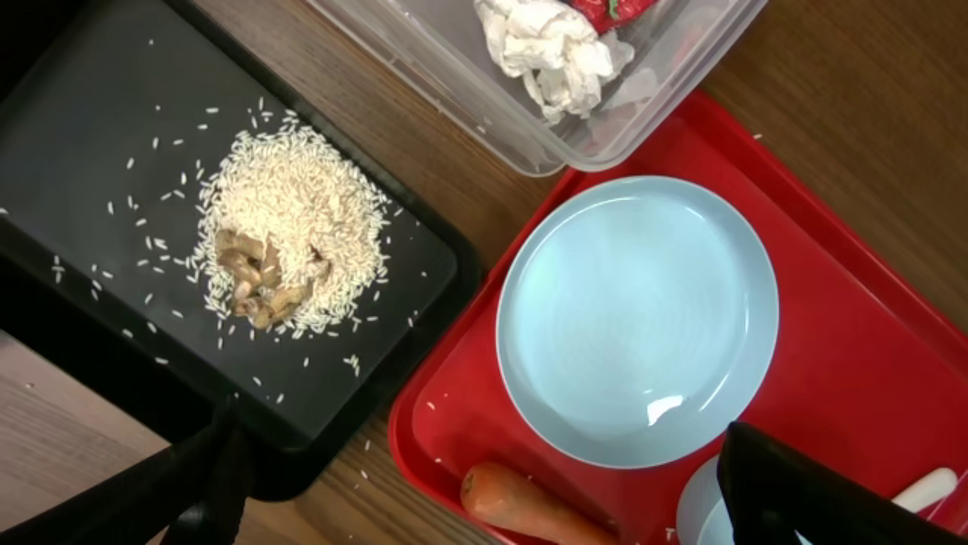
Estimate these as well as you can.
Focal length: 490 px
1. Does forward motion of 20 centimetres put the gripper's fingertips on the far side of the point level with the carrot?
Yes
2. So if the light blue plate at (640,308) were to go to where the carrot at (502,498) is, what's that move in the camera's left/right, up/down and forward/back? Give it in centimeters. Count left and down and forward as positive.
+9.1, +11.2, -2.9
